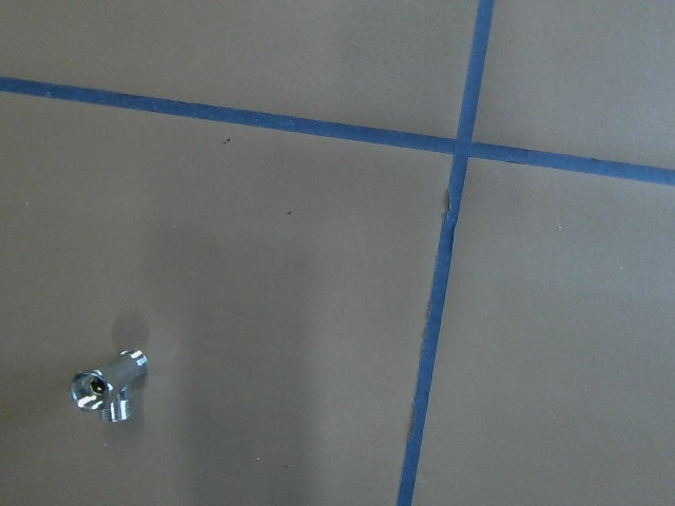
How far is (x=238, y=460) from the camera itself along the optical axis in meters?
0.345

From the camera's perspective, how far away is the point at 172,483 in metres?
0.348

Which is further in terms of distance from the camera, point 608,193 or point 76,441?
point 76,441

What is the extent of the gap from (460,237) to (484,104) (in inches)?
3.55

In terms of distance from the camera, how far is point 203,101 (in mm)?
334

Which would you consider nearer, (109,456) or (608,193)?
(608,193)

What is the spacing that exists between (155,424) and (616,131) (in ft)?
1.231

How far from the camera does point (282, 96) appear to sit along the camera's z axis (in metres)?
0.332

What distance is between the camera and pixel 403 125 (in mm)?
329

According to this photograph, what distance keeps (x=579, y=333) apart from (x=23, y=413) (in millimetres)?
396

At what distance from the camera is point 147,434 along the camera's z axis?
34.7cm

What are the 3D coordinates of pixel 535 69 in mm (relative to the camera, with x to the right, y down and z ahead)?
(130, -121, 324)

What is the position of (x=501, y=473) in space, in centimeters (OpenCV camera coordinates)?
(11.3, 15.4, 33.8)

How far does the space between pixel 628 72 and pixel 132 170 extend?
0.341 meters

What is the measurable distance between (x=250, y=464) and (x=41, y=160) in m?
0.259

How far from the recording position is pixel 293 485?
1.130ft

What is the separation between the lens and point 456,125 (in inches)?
12.90

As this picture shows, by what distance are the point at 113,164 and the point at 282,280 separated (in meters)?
0.142

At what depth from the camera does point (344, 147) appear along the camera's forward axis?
0.331 meters

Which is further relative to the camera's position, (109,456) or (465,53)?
(109,456)

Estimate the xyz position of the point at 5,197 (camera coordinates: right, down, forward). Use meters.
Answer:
(-0.235, -0.038, 0.343)
